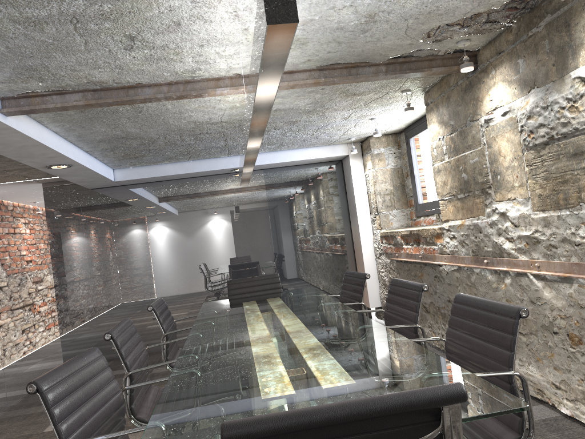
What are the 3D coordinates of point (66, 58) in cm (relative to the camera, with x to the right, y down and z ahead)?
(-109, -78, 244)

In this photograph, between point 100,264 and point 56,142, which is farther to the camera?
point 100,264

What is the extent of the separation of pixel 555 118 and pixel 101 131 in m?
3.13

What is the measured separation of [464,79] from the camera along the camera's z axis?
11.0ft

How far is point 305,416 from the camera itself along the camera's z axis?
0.94 metres

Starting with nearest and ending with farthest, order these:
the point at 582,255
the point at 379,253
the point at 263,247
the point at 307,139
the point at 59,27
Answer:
1. the point at 59,27
2. the point at 582,255
3. the point at 307,139
4. the point at 379,253
5. the point at 263,247

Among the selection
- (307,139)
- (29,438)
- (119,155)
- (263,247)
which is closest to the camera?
(29,438)

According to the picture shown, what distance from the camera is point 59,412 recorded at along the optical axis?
1.51 metres

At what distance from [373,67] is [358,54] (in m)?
0.25

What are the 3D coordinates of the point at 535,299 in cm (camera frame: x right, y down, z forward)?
(138, 46, 288)

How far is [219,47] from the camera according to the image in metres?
2.56

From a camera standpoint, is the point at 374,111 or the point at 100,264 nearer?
the point at 374,111

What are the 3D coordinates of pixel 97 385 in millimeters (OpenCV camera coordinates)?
(-692, 590, 1802)

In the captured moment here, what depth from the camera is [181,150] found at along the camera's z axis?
16.6 ft

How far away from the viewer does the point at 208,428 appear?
4.17ft

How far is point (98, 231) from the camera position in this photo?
598 centimetres

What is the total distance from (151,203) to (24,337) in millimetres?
1992

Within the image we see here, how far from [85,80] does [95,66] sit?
21cm

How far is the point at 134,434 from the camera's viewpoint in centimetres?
333

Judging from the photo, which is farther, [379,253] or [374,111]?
[379,253]

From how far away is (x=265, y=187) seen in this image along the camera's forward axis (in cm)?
622

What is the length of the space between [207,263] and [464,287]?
3312 mm

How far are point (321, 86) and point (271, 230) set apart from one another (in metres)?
2.94
